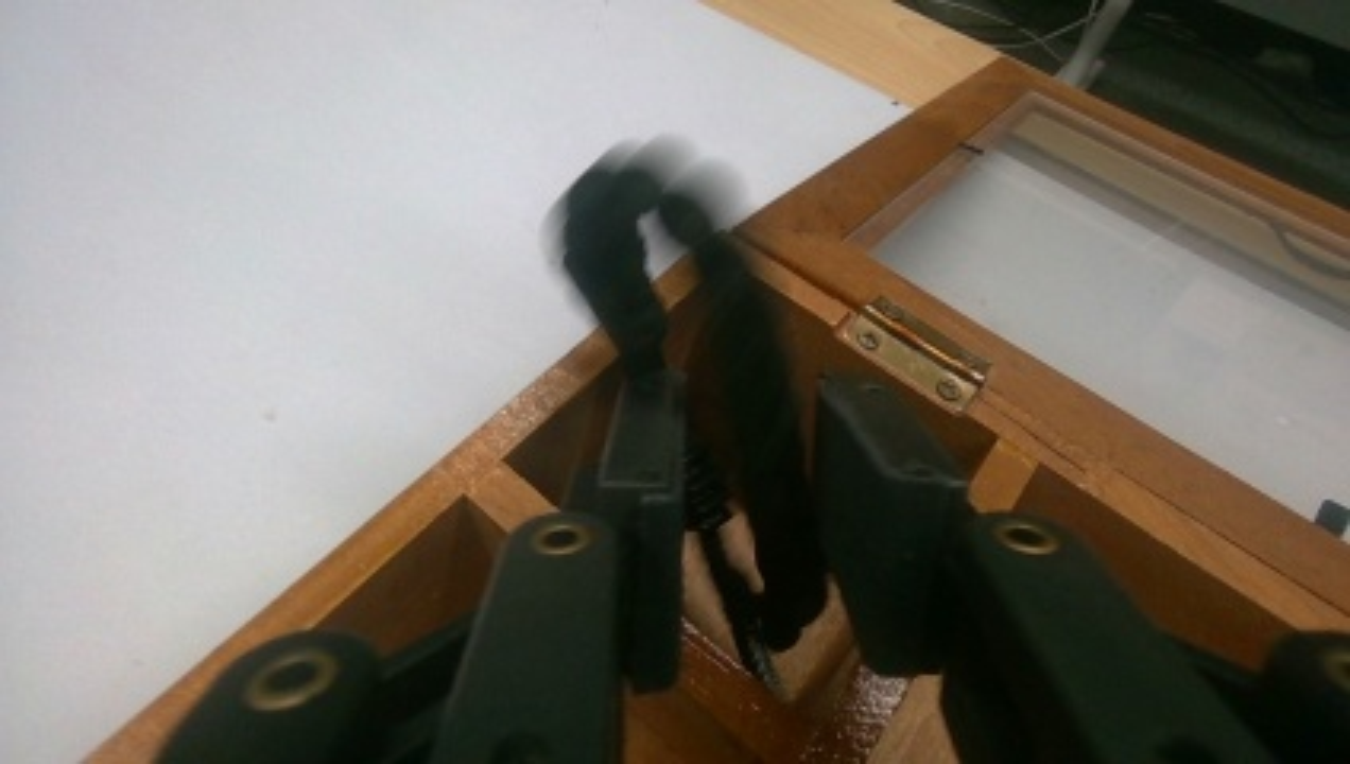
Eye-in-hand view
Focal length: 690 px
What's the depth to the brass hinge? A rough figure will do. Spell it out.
twelve centimetres
